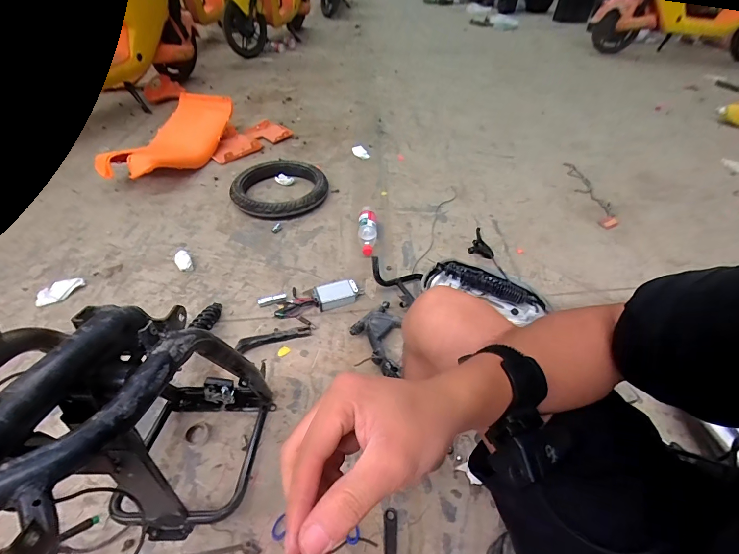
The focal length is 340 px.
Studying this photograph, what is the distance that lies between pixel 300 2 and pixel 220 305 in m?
2.260

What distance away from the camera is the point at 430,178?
1.419 metres

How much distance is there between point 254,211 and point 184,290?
1.164 ft

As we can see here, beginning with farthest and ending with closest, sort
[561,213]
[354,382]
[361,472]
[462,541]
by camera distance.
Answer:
[561,213]
[462,541]
[354,382]
[361,472]

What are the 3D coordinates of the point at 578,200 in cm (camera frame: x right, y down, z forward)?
(84.2, -30.9, 138.0)

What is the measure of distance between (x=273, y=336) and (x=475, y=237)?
0.763 metres

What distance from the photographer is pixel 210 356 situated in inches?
18.51

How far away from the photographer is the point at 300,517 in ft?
0.582

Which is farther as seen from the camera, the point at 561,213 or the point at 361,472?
the point at 561,213

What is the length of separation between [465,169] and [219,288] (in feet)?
3.448

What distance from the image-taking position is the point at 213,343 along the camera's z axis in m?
0.456

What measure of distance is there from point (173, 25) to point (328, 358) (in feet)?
6.203

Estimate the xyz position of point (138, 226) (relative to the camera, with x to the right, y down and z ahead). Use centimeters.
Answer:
(-78.7, -17.1, 116.8)

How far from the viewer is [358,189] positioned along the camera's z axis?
4.475 ft

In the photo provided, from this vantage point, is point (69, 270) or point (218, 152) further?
point (218, 152)

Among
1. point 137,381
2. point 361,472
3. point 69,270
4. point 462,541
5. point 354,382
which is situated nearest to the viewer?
point 361,472

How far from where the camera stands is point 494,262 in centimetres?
110.0

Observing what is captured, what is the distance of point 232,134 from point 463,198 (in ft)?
3.445

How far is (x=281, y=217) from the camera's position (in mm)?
1214

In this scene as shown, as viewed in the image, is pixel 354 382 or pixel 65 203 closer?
pixel 354 382

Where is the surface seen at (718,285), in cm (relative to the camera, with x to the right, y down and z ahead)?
(25.8, 0.6, 25.3)

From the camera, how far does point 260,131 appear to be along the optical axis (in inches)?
61.24

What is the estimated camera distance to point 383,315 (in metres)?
0.941
